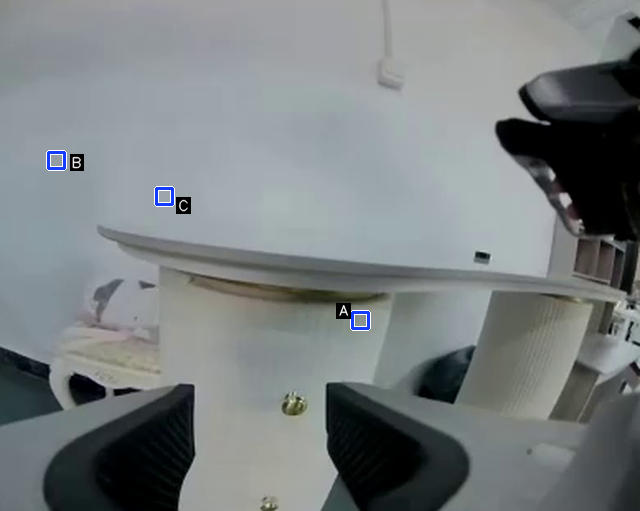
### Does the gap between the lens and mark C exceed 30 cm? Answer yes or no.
yes

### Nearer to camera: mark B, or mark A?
mark A

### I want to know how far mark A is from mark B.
111.4 cm

